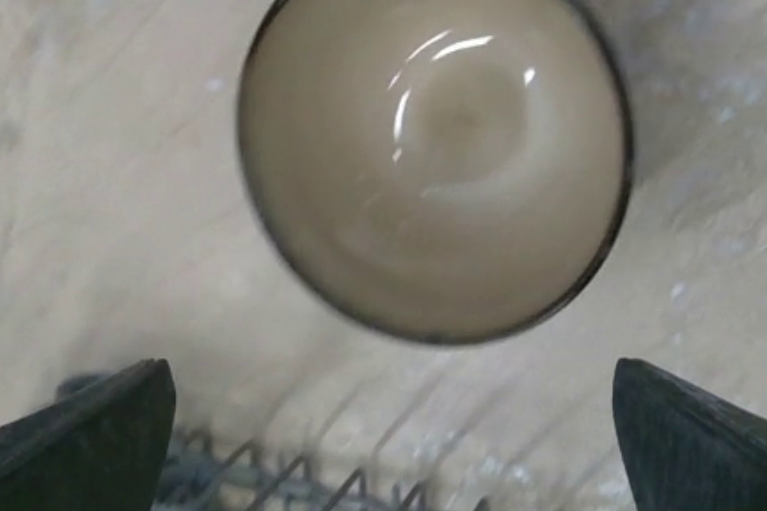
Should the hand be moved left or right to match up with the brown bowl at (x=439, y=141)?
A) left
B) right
B) right
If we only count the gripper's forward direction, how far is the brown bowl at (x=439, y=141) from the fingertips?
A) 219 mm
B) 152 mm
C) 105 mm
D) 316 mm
B) 152 mm
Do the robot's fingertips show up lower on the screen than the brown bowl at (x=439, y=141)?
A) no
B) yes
B) yes
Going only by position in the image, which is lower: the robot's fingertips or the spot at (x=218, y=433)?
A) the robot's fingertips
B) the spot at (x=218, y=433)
B) the spot at (x=218, y=433)
